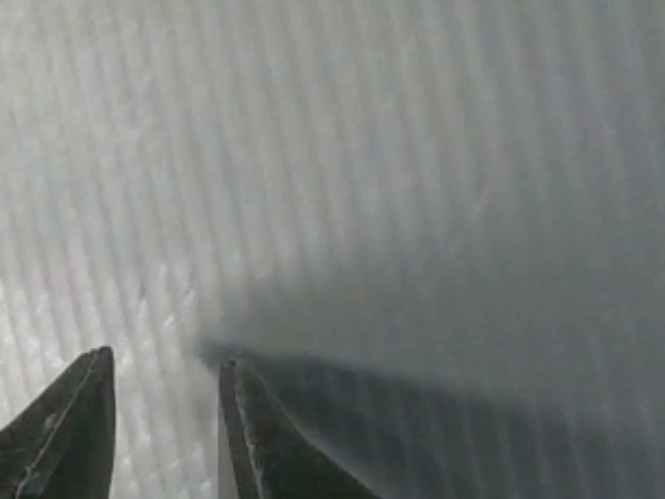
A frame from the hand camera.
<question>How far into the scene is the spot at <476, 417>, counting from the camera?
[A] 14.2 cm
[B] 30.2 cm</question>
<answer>[A] 14.2 cm</answer>
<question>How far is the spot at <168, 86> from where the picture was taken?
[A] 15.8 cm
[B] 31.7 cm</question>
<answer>[A] 15.8 cm</answer>
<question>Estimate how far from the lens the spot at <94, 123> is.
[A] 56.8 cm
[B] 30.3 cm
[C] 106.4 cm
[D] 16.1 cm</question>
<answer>[D] 16.1 cm</answer>
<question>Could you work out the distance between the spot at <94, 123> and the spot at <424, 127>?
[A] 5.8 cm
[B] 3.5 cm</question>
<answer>[A] 5.8 cm</answer>
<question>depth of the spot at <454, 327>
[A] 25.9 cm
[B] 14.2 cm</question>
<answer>[B] 14.2 cm</answer>
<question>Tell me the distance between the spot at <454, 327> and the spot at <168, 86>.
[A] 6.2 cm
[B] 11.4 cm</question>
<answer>[A] 6.2 cm</answer>
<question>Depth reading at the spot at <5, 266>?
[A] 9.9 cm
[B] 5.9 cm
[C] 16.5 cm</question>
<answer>[C] 16.5 cm</answer>
